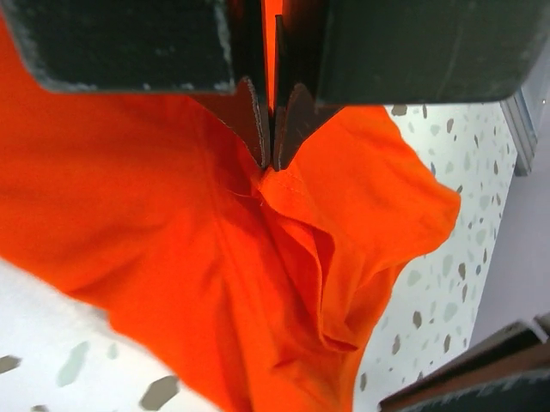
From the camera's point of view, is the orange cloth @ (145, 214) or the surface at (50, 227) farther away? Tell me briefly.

The orange cloth @ (145, 214) is the farther one.

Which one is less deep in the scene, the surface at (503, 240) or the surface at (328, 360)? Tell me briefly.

Pretty sure it's the surface at (328, 360).

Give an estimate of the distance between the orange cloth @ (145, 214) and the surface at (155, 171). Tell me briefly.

0.020 m or so.

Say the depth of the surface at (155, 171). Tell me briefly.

Maybe 0.152 m.

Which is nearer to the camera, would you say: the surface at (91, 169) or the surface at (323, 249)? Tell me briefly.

Closer: the surface at (91, 169)

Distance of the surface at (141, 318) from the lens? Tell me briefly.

I'd say 0.147 m.

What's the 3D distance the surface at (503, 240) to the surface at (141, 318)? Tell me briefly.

I get 0.492 m.

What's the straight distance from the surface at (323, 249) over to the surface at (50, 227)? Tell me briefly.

Around 0.138 m, point to point.

